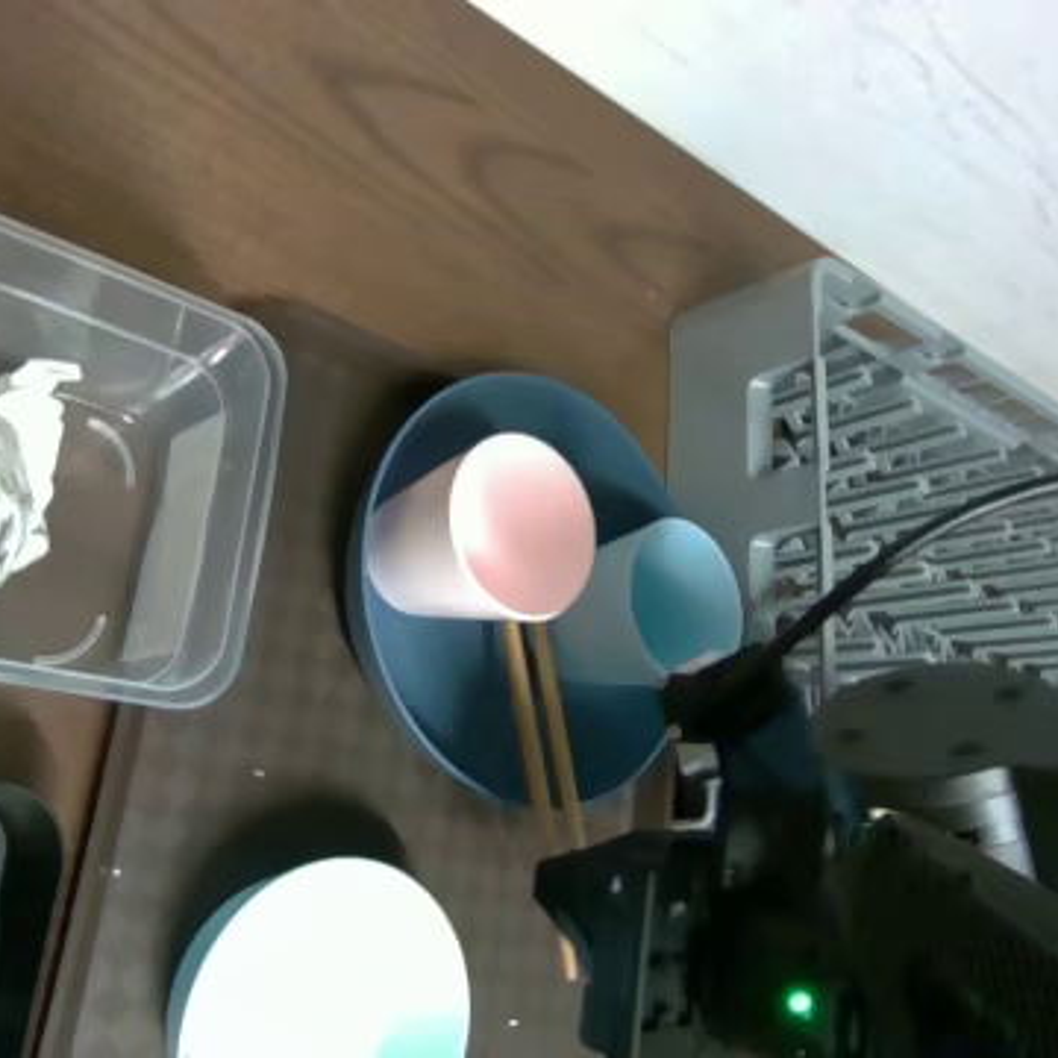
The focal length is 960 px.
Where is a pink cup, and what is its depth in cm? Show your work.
Position in the image: (480, 556)
Opposite edges: (478, 619), (487, 440)
Size in pixels = √((487 - 478)² + (619 - 440)²) = 179 px
Physical size ≈ 7.3 cm
Distance = focal length × physical size / size in pixels = 960 × 7.3 / 179 = 39.2 cm
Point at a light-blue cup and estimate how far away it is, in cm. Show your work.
Position in the image: (650, 621)
Opposite edges: (558, 644), (731, 571)
Size in pixels = √((731 - 558)² + (644 - 571)²) = 188 px
Physical size ≈ 8.8 cm
Distance = focal length × physical size / size in pixels = 960 × 8.8 / 188 = 44.9 cm
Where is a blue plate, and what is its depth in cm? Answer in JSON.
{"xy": [436, 665], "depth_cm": 45.1}
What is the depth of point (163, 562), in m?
0.361
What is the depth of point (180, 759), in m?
0.378
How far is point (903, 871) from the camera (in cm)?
8.2
